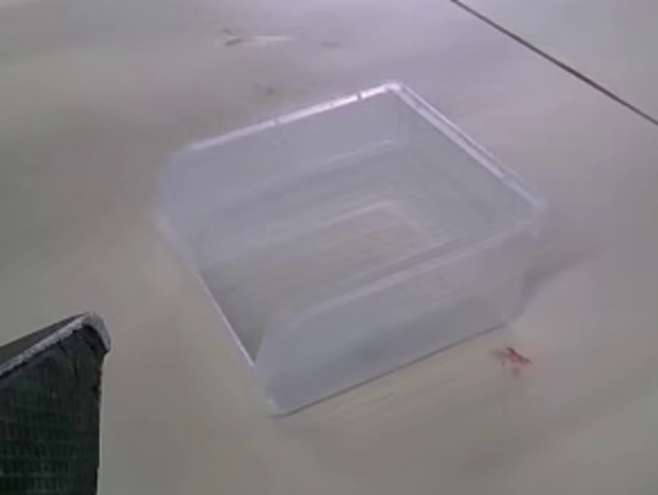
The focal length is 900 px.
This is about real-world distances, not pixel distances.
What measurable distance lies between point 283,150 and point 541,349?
12.8 cm

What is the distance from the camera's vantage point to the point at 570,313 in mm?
281

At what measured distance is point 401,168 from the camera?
342 millimetres

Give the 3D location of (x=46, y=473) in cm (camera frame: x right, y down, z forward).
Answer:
(-2.6, 2.1, 8.0)

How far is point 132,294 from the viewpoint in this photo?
31.0 centimetres

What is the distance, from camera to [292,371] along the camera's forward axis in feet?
0.839

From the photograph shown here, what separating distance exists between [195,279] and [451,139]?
0.378ft

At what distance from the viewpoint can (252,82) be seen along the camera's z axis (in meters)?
0.440

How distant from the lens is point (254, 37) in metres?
0.481

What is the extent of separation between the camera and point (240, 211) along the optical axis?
32.9 centimetres

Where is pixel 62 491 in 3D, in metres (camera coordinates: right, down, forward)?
(-0.025, 0.023, 0.083)

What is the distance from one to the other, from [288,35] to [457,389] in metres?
0.275

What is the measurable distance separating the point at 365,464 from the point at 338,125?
15.5cm

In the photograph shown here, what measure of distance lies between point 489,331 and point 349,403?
0.051m

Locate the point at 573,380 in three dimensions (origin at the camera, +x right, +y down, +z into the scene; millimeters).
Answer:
(71, 39, 260)

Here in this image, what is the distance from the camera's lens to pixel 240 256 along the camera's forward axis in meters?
0.316

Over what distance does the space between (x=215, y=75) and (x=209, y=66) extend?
13 millimetres

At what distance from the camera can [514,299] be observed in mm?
286
